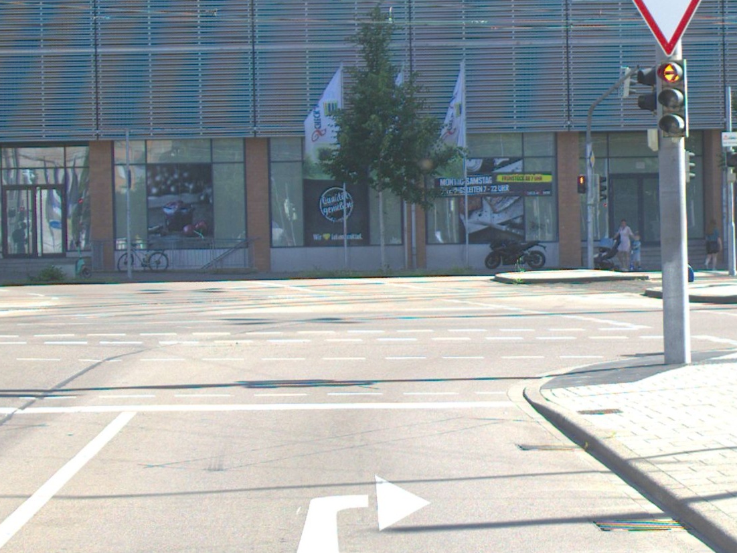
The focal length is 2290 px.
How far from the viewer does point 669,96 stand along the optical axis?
78169 mm

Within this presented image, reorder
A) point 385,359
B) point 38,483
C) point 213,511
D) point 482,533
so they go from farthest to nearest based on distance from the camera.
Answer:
point 385,359, point 38,483, point 213,511, point 482,533

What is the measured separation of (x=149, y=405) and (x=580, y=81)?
5910cm

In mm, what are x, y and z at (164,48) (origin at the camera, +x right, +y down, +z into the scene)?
(-6970, -7720, 78584)

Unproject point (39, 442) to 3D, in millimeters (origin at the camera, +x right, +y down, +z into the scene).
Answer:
(-2403, 1212, 16903)

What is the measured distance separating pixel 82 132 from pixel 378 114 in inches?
542

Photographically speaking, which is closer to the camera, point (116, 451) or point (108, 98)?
point (116, 451)

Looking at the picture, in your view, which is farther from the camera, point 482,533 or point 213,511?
point 213,511

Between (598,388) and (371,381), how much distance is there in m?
2.55

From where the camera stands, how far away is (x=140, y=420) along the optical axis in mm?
18860

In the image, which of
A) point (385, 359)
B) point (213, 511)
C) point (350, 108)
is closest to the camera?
point (213, 511)

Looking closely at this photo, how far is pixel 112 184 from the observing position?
260 feet

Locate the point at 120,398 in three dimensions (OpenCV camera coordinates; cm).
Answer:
(-228, 111, 2121)

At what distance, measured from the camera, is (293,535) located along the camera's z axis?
39.2 ft

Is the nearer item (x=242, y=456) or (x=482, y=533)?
(x=482, y=533)

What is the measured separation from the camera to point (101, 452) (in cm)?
1626

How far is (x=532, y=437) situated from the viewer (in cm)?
1726

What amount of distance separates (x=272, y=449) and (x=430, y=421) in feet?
8.56

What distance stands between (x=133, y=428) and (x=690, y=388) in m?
5.67

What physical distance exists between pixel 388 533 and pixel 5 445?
5542mm

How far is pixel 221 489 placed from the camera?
46.2ft

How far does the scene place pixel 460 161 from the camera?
70.6 m

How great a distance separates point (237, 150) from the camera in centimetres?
7933
